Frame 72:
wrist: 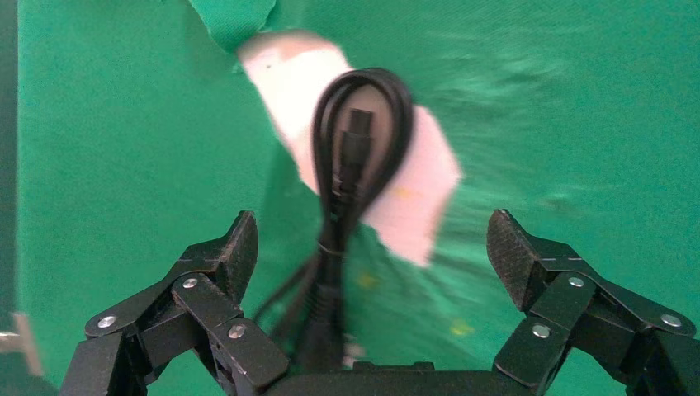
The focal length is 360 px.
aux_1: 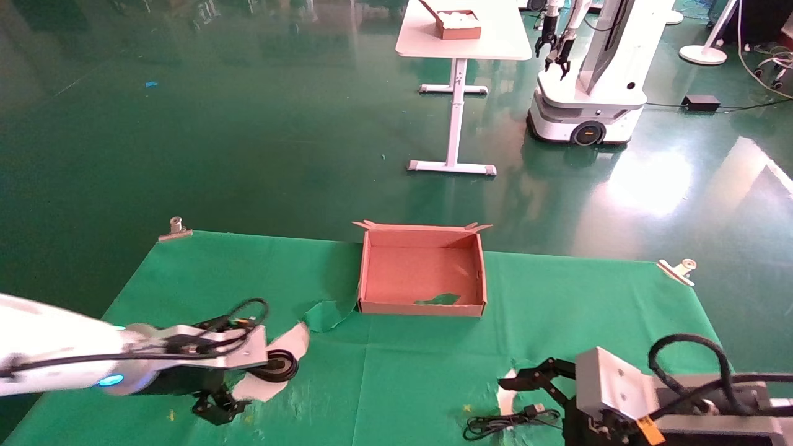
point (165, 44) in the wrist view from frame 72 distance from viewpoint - 253 millimetres.
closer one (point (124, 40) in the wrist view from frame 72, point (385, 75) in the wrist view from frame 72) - Point (385, 75) in the wrist view from frame 72.
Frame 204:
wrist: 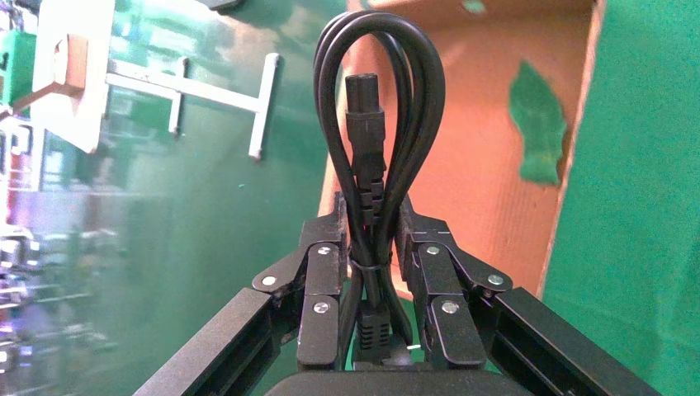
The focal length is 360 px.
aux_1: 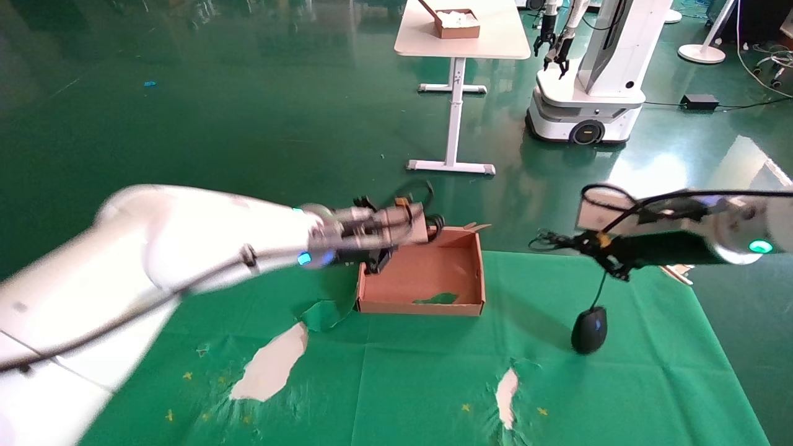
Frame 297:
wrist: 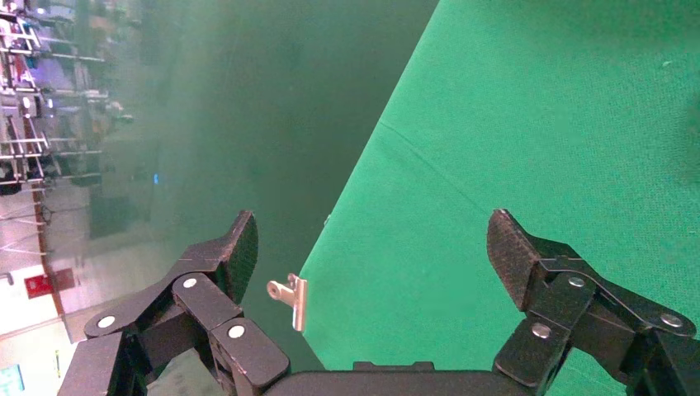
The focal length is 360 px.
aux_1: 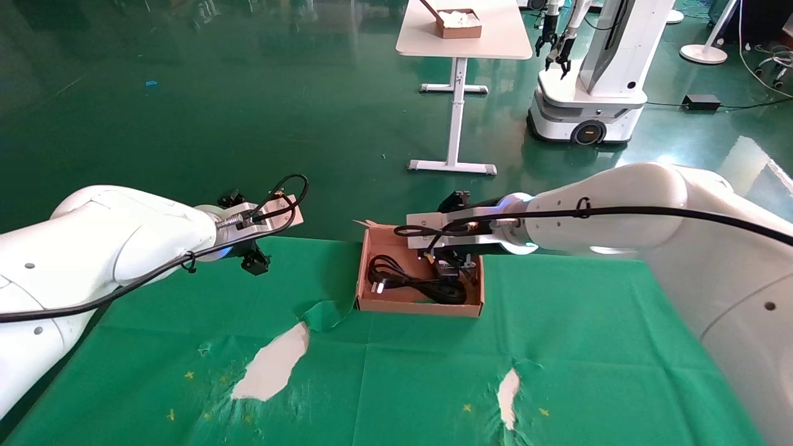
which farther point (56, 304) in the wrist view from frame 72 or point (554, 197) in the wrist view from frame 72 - Point (56, 304) in the wrist view from frame 72.
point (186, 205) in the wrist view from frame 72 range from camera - 280 millimetres.
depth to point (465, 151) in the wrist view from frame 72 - 207 millimetres.
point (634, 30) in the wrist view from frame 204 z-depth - 234 millimetres.
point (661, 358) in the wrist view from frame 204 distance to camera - 230 millimetres.
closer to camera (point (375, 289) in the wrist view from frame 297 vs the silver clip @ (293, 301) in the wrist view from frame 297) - Point (375, 289) in the wrist view from frame 297.
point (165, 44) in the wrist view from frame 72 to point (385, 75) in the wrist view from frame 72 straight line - 164 millimetres.
